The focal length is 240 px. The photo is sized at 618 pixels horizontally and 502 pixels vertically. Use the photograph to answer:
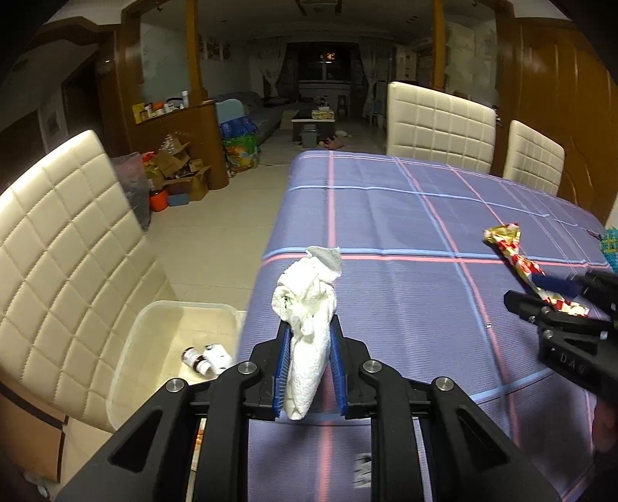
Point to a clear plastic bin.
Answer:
[131,348]

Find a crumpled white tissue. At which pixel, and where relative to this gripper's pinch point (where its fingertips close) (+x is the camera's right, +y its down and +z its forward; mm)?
(307, 305), offset (0, -14, -16)

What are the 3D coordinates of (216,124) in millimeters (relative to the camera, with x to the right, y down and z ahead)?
(-845, -1255, 1777)

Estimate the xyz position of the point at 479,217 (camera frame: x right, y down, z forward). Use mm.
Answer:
(287, -76, 320)

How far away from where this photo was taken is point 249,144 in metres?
2.28

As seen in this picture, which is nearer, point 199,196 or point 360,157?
point 360,157

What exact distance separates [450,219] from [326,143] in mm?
3078

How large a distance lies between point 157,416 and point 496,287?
0.31 metres

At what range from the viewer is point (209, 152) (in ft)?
6.14

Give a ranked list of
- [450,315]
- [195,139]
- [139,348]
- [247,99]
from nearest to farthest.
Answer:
[450,315], [139,348], [195,139], [247,99]

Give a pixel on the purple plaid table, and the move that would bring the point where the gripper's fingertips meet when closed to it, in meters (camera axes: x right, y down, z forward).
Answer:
(406,239), offset (0.119, -0.062, 0.143)

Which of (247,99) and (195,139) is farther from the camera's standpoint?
(247,99)

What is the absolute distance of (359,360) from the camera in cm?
8.5

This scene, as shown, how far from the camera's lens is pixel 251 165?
2415mm

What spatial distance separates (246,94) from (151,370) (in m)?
5.34

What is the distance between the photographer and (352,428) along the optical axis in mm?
130

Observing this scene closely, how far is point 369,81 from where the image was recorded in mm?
4162

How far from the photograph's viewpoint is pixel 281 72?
426.3 cm

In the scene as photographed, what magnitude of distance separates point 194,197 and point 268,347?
2227 millimetres

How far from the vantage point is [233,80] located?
352.1 centimetres
